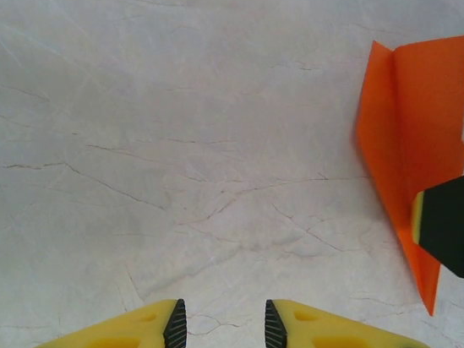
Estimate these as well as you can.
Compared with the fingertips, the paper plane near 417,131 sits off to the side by 0.14m to the right.
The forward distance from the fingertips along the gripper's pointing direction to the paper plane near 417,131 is 0.17m.
